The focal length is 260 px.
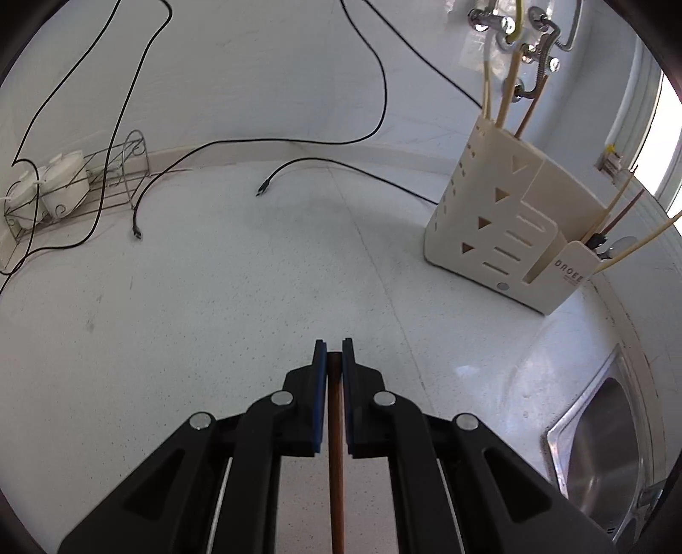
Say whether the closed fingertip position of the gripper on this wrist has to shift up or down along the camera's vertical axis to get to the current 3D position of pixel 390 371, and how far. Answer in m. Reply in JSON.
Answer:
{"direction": "down", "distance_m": 0.034}

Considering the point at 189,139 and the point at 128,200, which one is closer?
the point at 128,200

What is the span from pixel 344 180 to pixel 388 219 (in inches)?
3.99

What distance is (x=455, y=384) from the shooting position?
7.89 inches

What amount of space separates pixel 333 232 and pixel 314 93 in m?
0.229

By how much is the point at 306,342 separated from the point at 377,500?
0.444 feet

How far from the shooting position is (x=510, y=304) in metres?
0.277

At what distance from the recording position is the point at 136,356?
0.533ft

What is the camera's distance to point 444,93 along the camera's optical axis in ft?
1.104

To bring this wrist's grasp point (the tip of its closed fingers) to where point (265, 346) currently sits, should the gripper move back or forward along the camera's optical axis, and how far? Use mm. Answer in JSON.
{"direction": "forward", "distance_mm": 64}

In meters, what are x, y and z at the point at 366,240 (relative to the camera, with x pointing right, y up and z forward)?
(0.033, 0.052, 0.292)

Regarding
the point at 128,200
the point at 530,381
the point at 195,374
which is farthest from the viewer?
the point at 128,200

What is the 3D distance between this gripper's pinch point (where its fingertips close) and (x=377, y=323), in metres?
0.103

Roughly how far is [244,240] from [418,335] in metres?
0.197

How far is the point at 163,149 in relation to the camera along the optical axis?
11.95 inches

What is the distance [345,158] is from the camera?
40.9 cm

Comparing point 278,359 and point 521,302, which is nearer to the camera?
point 278,359

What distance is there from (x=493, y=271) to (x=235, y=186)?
34.3 centimetres

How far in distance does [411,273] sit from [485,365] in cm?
12.4

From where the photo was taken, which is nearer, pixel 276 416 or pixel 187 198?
pixel 276 416

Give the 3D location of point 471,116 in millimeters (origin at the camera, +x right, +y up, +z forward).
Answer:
(261, 331, 379)

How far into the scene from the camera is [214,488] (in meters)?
0.047

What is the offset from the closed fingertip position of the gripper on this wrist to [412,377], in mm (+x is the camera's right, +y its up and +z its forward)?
(62, -40, 69)

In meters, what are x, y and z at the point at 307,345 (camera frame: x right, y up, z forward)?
(-0.023, -0.047, 0.202)

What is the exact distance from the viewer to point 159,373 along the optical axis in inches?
6.31

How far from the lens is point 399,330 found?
0.226m

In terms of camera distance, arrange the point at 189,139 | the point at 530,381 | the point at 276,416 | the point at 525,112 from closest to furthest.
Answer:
the point at 276,416 → the point at 530,381 → the point at 189,139 → the point at 525,112
